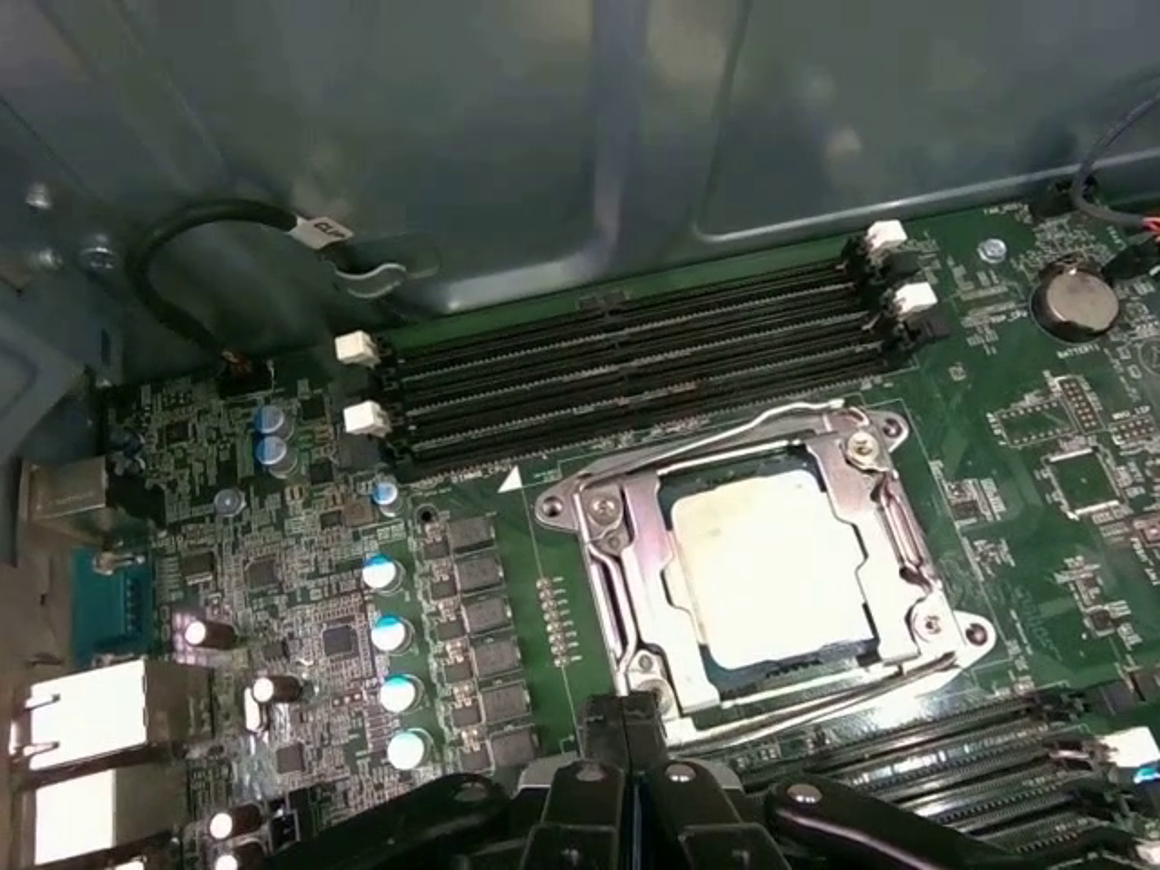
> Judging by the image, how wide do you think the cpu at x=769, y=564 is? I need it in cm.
4.4
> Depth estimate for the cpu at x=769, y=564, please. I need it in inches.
6.9
